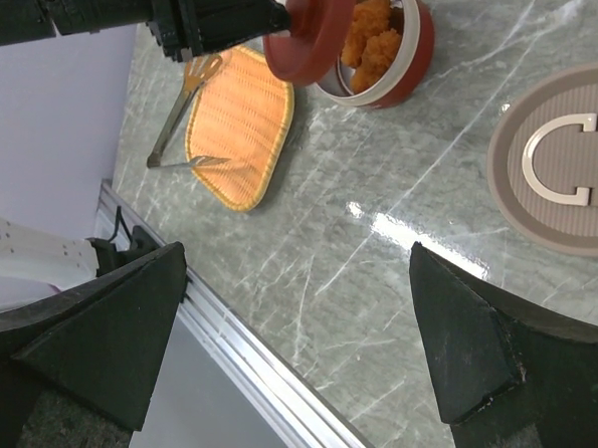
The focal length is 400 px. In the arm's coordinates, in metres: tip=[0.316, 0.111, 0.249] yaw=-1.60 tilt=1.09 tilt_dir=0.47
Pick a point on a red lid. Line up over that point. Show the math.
Red lid: at (320, 5)
Spot straight below the gripper: (501, 230)
Gap right in the image ≈ -0.077 m
Gap up in the image ≈ 0.161 m
Image right, in the arm's axes = (cos(yaw), sin(yaw)) = (cos(-1.60), sin(-1.60)) = (-0.029, -1.000)
Image up, in the arm's axes = (-sin(yaw), cos(yaw)) = (1.000, -0.029)
Move = gap right × image right + gap up × image up = -0.077 × (-0.029, -1.000) + 0.161 × (1.000, -0.029) = (0.163, 0.072) m
Target = tip + move = (0.316, 0.111) + (0.163, 0.072) = (0.479, 0.183) m
Distance to move = √(0.163² + 0.072²) = 0.178 m
Already lined up (within 0.02 m)? 0.178 ≥ 0.02, so no
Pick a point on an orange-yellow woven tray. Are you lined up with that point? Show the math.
Orange-yellow woven tray: at (242, 112)
Spot straight below the gripper: (501, 230)
Gap right in the image ≈ -0.323 m
Gap up in the image ≈ 0.149 m
Image right, in the arm's axes = (cos(yaw), sin(yaw)) = (cos(-1.60), sin(-1.60)) = (-0.029, -1.000)
Image up, in the arm's axes = (-sin(yaw), cos(yaw)) = (1.000, -0.029)
Move = gap right × image right + gap up × image up = -0.323 × (-0.029, -1.000) + 0.149 × (1.000, -0.029) = (0.158, 0.319) m
Target = tip + move = (0.316, 0.111) + (0.158, 0.319) = (0.474, 0.430) m
Distance to move = √(0.158² + 0.319²) = 0.356 m
Lined up (within 0.02 m)? 0.356 ≥ 0.02, so no
